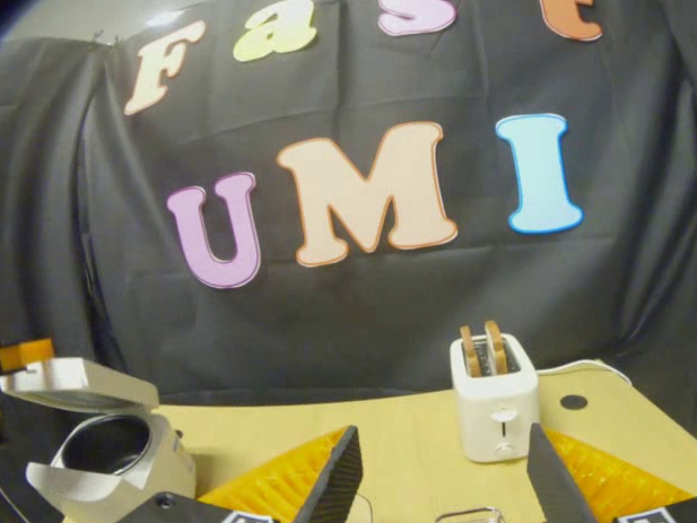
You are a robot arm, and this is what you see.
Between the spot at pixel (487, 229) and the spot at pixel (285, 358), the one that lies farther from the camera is the spot at pixel (285, 358).
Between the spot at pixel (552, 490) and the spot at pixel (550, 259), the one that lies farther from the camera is the spot at pixel (550, 259).
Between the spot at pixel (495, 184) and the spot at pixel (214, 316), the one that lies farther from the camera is the spot at pixel (214, 316).
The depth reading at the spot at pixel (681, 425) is 59.2 cm.
